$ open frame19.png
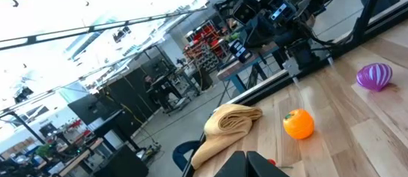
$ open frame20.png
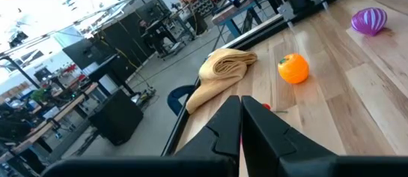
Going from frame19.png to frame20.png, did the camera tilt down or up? Down.
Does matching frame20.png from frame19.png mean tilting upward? No.
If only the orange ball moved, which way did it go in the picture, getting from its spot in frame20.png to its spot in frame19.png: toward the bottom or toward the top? Toward the bottom.
